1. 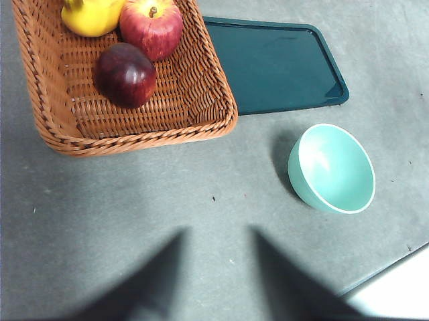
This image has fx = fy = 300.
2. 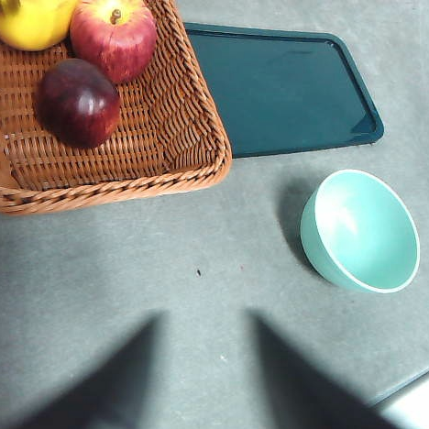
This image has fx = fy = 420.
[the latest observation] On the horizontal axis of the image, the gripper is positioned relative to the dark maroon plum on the right.
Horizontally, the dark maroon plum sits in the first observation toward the left.
